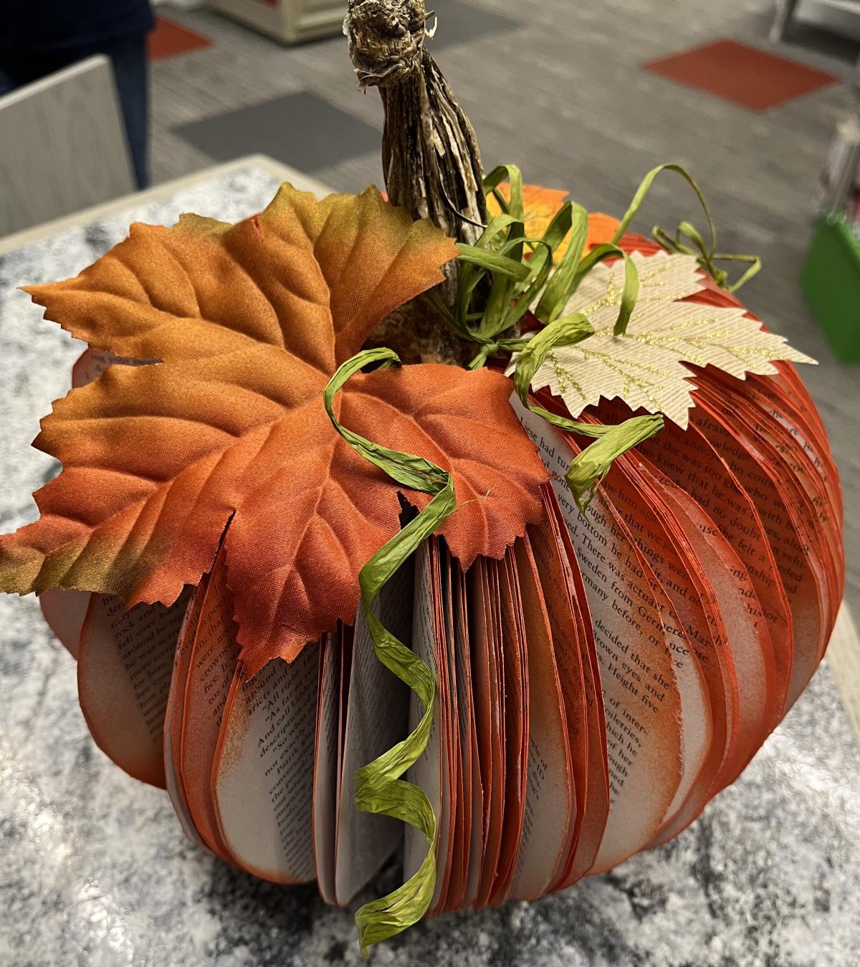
Guess how far the green raffia ribbon located at (405, 663) is from the lens. Answer in centimeters.

around 32.5 centimetres

From the camera, how far is the cream paper leaf located at (655, 340)? Answer in centimeters.

around 36.5 centimetres

distance from camera to the artificial orange maple leaf located at (547, 212)? Answer in centimeters.

around 40.8 centimetres

Let me know the depth of pixel (476, 400). Answer in centimeters.

around 34.1 centimetres

Give me the range from the camera to pixel (254, 642). Answer in centimeters.

around 32.8 centimetres

Quick one: depth of pixel (749, 644)? Answer in centimeters.

around 36.5 centimetres

does pixel (7, 362) sit further than 30 centimetres away from the lens
Return a boolean.

true

What distance is there between the cream paper leaf located at (655, 340) and the green raffia ribbon located at (405, 663)? Answer in centimeters.

around 11.1 centimetres

